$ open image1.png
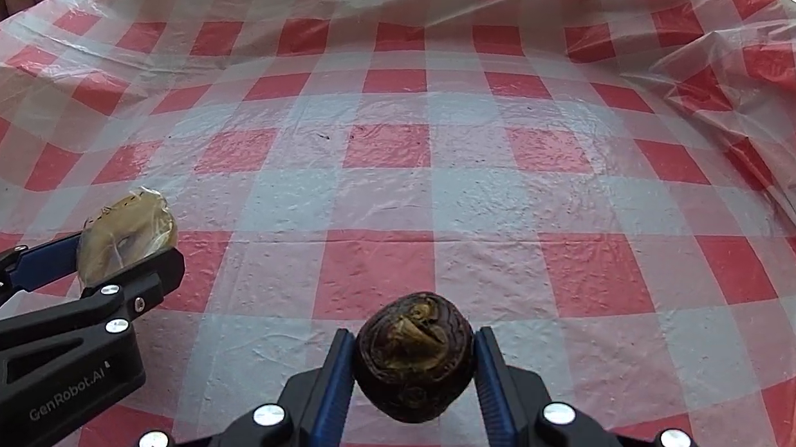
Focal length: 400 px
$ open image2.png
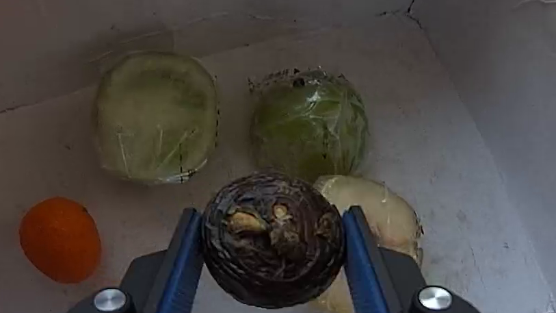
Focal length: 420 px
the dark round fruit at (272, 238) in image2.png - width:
3.8 cm
